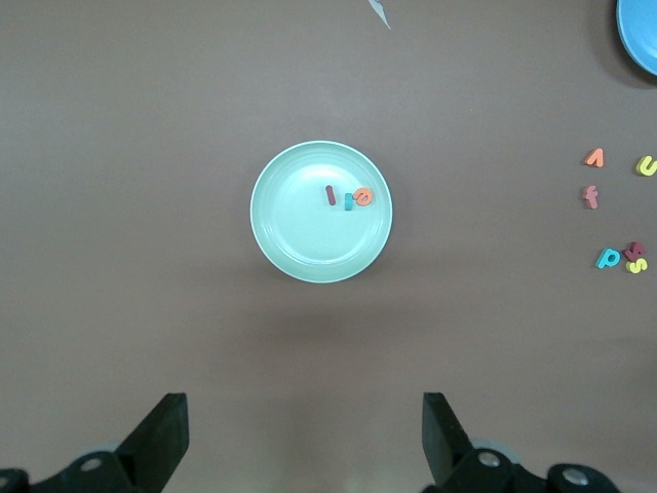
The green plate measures 19.8 centimetres across.
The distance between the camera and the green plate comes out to 57.9 centimetres.
